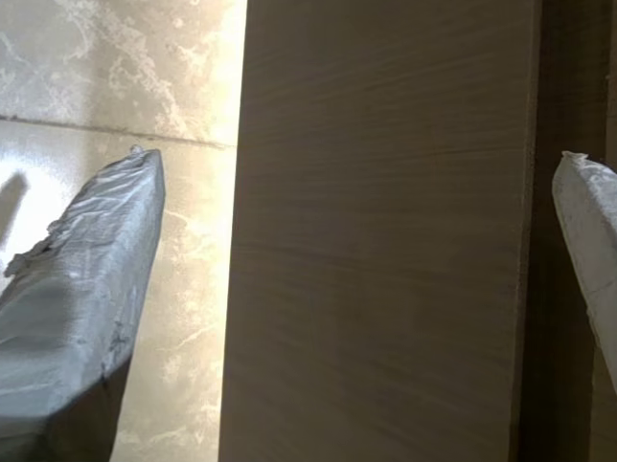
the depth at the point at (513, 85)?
Approx. 24 cm
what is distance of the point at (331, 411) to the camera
Approx. 34 cm
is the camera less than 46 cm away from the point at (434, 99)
Yes
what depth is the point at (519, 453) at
Approx. 24 cm
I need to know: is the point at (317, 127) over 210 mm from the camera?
Yes
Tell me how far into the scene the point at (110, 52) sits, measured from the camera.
Approx. 62 cm
